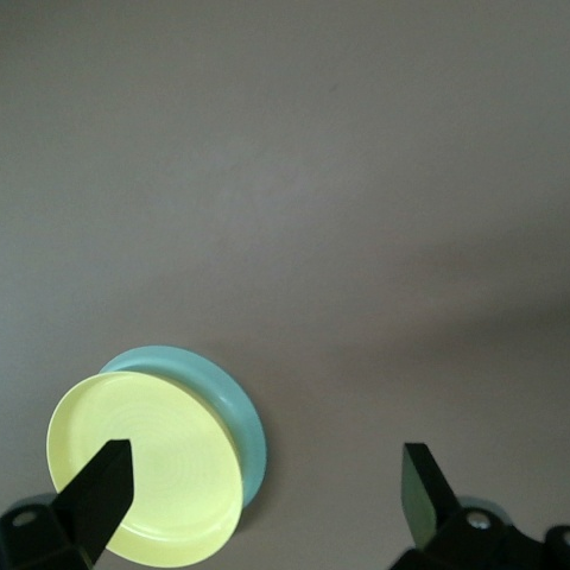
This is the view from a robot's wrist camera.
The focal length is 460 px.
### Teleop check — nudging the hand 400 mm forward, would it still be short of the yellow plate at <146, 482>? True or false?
false

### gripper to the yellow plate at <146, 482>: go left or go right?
left

